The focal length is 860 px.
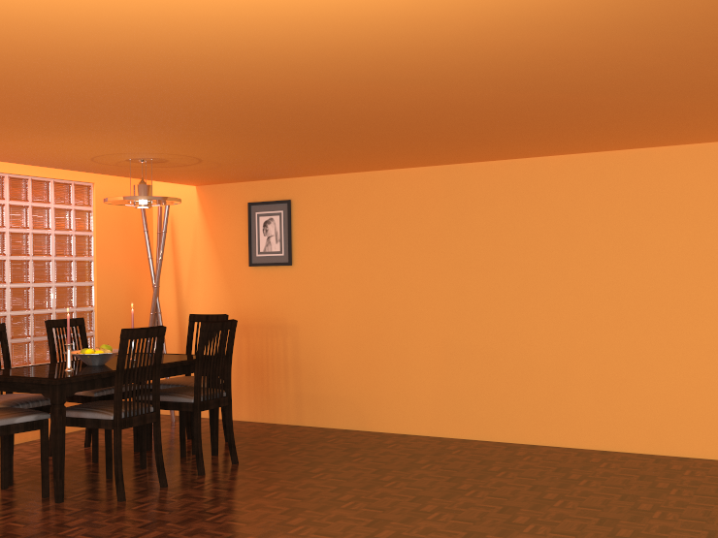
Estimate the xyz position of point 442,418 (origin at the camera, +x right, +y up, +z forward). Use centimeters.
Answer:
(53, -94, 542)

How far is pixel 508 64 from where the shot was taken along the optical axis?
2.82 metres

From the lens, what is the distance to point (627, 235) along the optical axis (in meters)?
4.87

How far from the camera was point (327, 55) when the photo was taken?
2.67m

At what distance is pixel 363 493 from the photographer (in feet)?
13.3

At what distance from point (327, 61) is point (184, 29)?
54 cm

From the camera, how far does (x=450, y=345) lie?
539 centimetres

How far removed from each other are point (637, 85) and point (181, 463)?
3.12 m

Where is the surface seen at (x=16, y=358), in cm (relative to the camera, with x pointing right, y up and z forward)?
(-218, -57, 548)

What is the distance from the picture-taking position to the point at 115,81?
2966mm

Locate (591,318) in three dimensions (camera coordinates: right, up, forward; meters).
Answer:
(1.34, -0.29, 4.97)

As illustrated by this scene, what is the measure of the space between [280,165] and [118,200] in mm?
1034

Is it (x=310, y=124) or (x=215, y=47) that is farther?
(x=310, y=124)

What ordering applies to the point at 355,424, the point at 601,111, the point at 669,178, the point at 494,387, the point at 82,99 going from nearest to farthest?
the point at 82,99
the point at 601,111
the point at 669,178
the point at 494,387
the point at 355,424

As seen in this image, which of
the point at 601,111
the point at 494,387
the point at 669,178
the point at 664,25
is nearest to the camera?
the point at 664,25

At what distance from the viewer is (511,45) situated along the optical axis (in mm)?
2582

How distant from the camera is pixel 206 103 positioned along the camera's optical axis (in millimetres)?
3357

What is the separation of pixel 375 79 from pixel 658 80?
1028 mm

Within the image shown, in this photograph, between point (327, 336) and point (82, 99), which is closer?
point (82, 99)

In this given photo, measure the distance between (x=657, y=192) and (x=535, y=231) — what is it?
28.6 inches

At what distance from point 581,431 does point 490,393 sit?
1.92ft

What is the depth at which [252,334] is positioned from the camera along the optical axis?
6.13 metres
